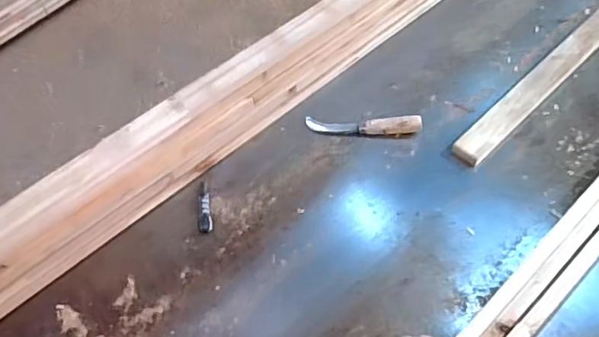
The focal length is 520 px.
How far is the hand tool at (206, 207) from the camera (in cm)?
75.8
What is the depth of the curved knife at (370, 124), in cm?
82.1
